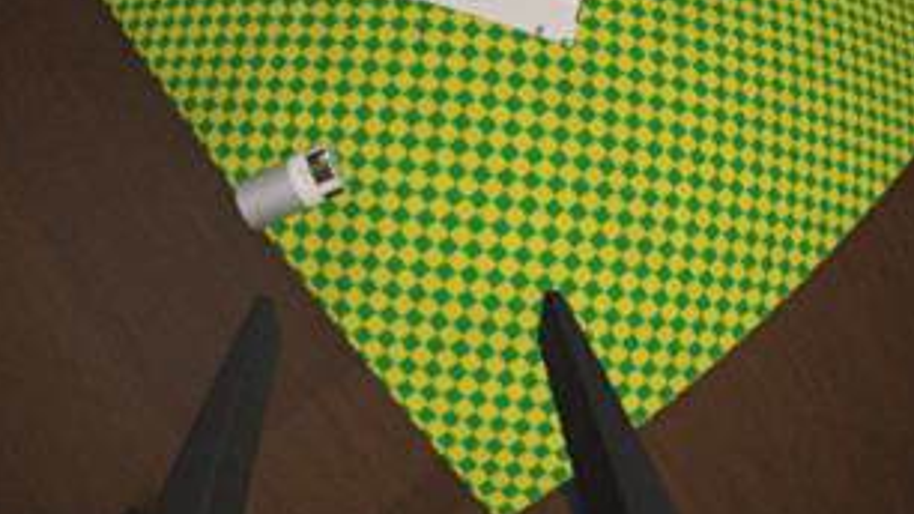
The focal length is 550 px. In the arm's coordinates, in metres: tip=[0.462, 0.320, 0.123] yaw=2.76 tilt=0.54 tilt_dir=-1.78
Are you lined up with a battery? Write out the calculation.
Battery: at (291, 186)
Going straight down, the gripper lands at: (443, 265)
Gap right in the image ≈ -0.085 m
Gap up in the image ≈ 0.048 m
Image right, in the arm's axes = (cos(yaw), sin(yaw)) = (cos(2.76), sin(2.76)) = (-0.928, 0.372)
Image up, in the arm's axes = (-sin(yaw), cos(yaw)) = (-0.372, -0.928)
Move = gap right * image right + gap up * image up = -0.085 * (-0.928, 0.372) + 0.048 * (-0.372, -0.928) = (0.061, -0.076) m
Goal = tip + move = (0.462, 0.320) + (0.061, -0.076) = (0.523, 0.244) m
Length of the move = sqrt(0.061^2 + (-0.076)^2) = 0.097 m
Lined up (within 0.02 m)? 0.097 >= 0.02, so no
